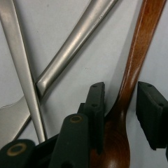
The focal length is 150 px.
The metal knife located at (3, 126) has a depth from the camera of 12 cm.
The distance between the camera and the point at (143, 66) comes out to 10 cm.
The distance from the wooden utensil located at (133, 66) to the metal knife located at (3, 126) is 10 cm.
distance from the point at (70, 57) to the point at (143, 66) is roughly 5 cm
